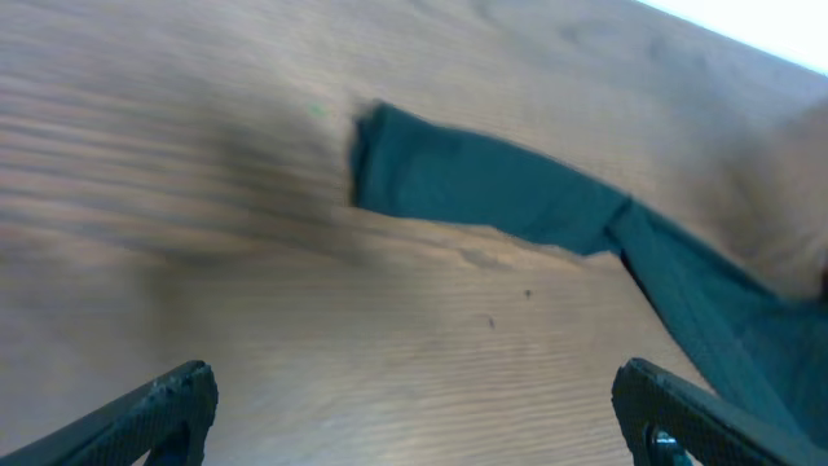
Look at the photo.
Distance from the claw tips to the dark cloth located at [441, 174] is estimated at 203 mm.
